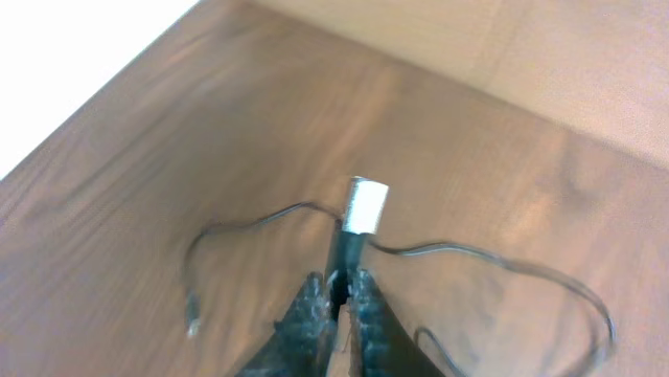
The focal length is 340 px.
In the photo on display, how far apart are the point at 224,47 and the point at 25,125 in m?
0.246

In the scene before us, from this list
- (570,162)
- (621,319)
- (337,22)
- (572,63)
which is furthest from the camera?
(337,22)

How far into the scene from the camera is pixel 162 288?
328 millimetres

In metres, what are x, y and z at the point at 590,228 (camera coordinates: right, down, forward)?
(0.250, 0.040, 0.324)

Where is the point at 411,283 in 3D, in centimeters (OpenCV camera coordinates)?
(7.4, 9.0, 31.6)

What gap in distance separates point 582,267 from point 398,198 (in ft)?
0.587

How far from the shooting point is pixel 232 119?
1.339ft

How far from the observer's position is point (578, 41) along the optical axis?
0.980 feet

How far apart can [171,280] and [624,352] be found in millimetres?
407

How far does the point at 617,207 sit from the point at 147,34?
597mm

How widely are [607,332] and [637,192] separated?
146 millimetres

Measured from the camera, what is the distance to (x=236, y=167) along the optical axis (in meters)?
0.380

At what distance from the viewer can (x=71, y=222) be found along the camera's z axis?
364 millimetres

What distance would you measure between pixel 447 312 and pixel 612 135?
0.259 metres

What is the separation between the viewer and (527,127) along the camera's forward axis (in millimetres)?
374

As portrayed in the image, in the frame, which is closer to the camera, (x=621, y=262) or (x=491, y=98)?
(x=621, y=262)

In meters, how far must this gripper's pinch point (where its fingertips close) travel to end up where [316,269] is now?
0.237

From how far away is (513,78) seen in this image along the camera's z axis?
0.359m

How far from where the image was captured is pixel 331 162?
37.3cm

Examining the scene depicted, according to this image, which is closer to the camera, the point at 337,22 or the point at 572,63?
the point at 572,63

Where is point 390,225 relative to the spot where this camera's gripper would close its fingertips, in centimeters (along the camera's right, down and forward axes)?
(5.9, 0.4, 24.5)

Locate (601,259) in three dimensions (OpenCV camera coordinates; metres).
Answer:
(0.251, 0.067, 0.312)

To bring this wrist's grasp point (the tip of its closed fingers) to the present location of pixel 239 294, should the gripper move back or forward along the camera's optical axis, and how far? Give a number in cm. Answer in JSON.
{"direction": "forward", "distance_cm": 22.7}

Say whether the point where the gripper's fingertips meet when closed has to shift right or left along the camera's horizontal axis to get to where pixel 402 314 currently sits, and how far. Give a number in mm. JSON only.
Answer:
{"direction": "right", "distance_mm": 65}

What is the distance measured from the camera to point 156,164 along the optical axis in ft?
1.274

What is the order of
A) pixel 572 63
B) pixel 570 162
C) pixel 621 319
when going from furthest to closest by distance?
pixel 570 162
pixel 572 63
pixel 621 319
